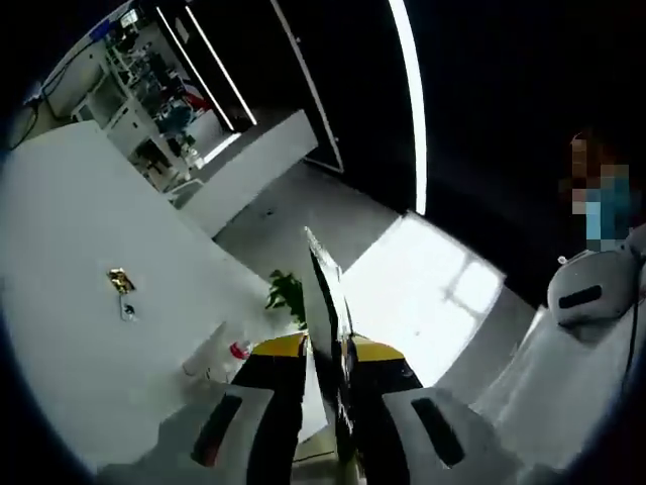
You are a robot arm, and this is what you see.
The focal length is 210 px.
From the lens, the spot at 438,279 is about 2.35 m away.
Measured from the camera, the spot at 429,372 is 1.82 m away.
The photo places the spot at 382,290 at a depth of 2.53 m.
In this image, the depth of the spot at 355,190 is roughly 3.43 m.
